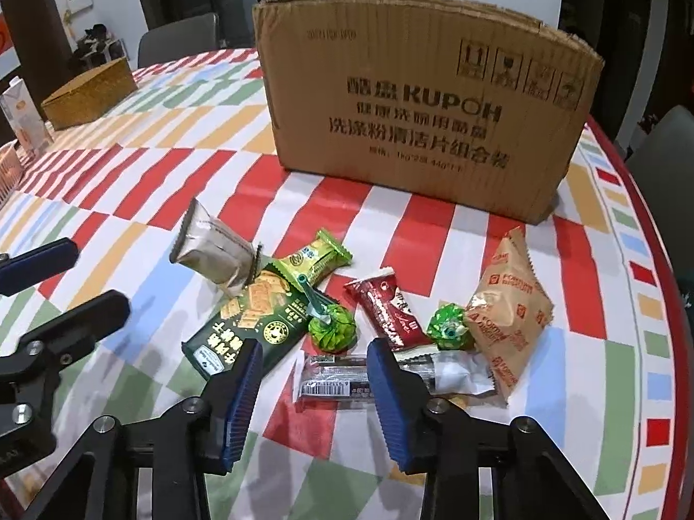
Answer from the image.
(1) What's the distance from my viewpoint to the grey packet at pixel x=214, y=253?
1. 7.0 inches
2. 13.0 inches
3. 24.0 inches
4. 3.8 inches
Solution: 1.
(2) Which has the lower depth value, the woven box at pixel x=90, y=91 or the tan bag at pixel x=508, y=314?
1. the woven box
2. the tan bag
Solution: 2.
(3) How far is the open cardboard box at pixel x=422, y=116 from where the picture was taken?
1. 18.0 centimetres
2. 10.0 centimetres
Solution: 1.
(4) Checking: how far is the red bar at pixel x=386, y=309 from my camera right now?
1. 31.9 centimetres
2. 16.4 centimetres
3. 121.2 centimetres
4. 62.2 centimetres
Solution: 2.
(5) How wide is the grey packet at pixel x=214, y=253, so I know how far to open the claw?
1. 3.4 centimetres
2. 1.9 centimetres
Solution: 1.
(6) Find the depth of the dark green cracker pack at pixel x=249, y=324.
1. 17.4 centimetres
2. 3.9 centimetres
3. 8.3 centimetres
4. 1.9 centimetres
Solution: 1.
